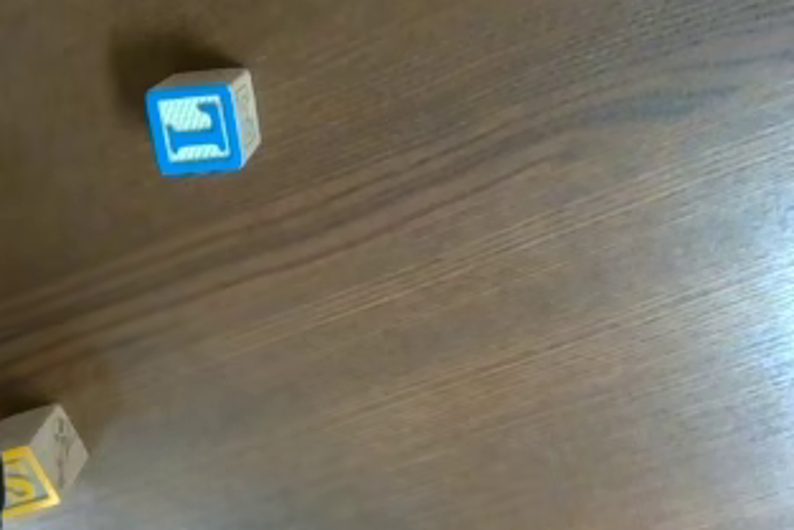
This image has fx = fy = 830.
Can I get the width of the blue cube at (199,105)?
37 millimeters

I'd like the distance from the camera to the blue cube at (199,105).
278 millimeters

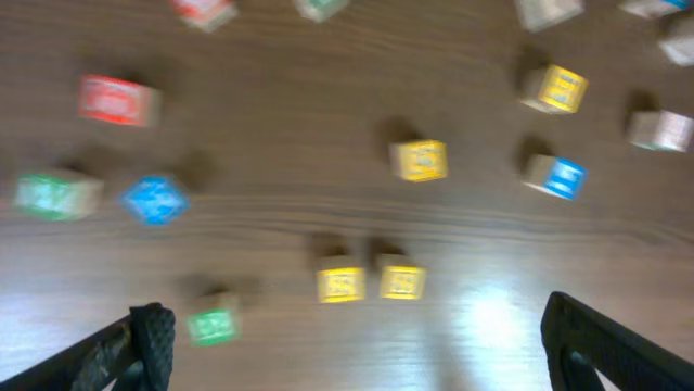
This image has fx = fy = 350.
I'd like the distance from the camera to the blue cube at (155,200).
268 millimeters

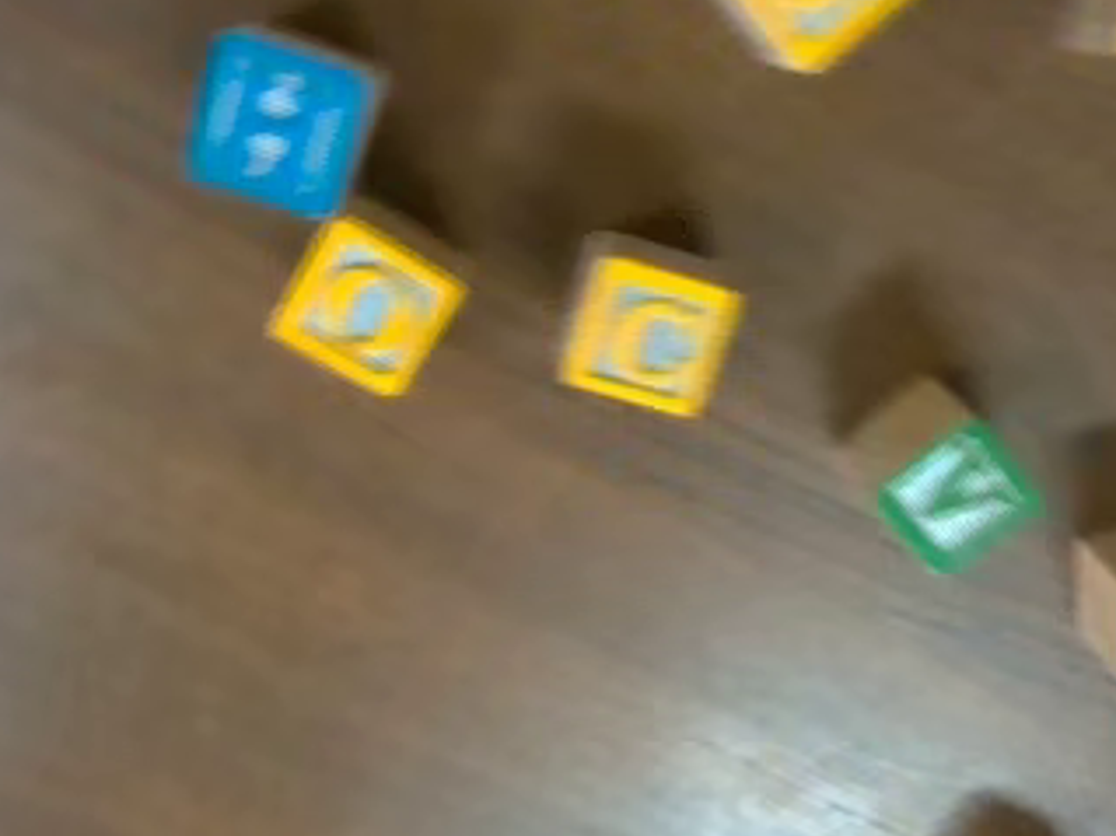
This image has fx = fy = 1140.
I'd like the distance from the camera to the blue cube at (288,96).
225 millimeters

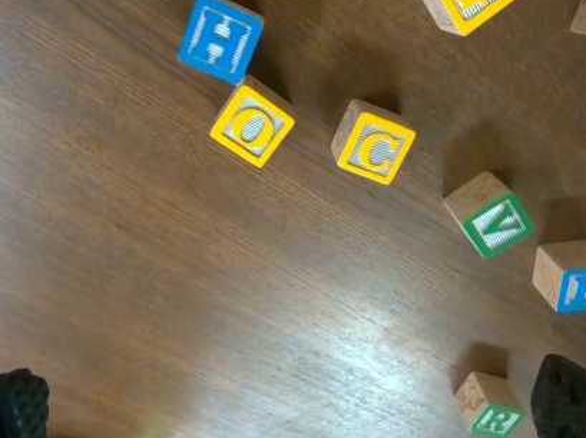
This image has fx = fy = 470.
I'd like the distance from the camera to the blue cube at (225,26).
200 millimeters

